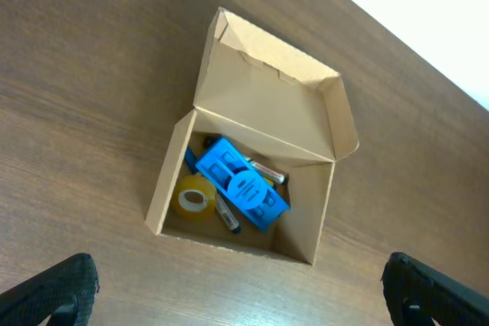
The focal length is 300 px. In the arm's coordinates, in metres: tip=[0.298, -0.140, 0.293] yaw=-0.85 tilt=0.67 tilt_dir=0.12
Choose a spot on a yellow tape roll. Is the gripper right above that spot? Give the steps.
Yellow tape roll: at (194, 193)
Spot straight below the gripper: (144, 207)
Offset right in the image ≈ 0.058 m
Offset up in the image ≈ 0.019 m
Image right, in the arm's axes = (cos(yaw), sin(yaw)) = (cos(-0.85), sin(-0.85)) = (0.660, -0.751)
Image up, in the arm's axes = (-sin(yaw), cos(yaw)) = (0.751, 0.660)
Move = offset right × image right + offset up × image up = 0.058 × (0.660, -0.751) + 0.019 × (0.751, 0.660) = (0.053, -0.031) m
Target = tip + move = (0.298, -0.140) + (0.053, -0.031) = (0.351, -0.171) m
Length of the move = √(0.053² + (-0.031)²) = 0.061 m
Lined up (within 0.02 m)? 0.061 ≥ 0.02, so no
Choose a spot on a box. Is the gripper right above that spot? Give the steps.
Box: at (271, 102)
Spot straight below the gripper: (144, 207)
Offset right in the image ≈ 0.139 m
Offset up in the image ≈ 0.133 m
Image right, in the arm's axes = (cos(yaw), sin(yaw)) = (cos(-0.85), sin(-0.85)) = (0.660, -0.751)
Image up, in the arm's axes = (-sin(yaw), cos(yaw)) = (0.751, 0.660)
Move = offset right × image right + offset up × image up = 0.139 × (0.660, -0.751) + 0.133 × (0.751, 0.660) = (0.192, -0.017) m
Target = tip + move = (0.298, -0.140) + (0.192, -0.017) = (0.490, -0.157) m
Length of the move = √(0.192² + (-0.017)²) = 0.193 m
Lined up (within 0.02 m)? 0.193 ≥ 0.02, so no
